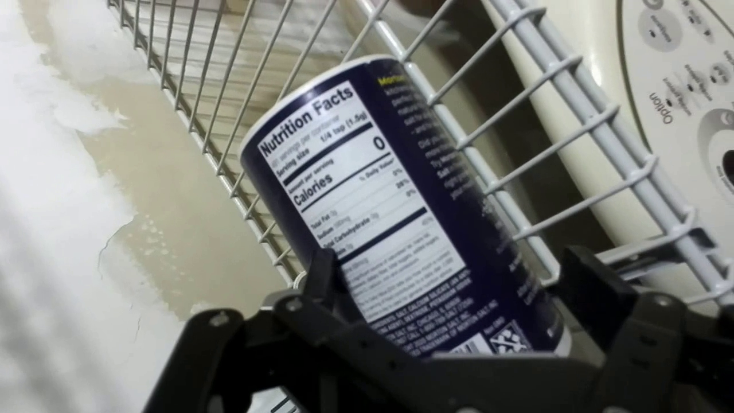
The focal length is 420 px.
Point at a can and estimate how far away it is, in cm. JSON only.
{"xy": [358, 170], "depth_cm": 15.0}
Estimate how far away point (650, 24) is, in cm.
31.1
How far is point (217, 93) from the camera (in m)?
0.372
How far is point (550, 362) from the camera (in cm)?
9.4
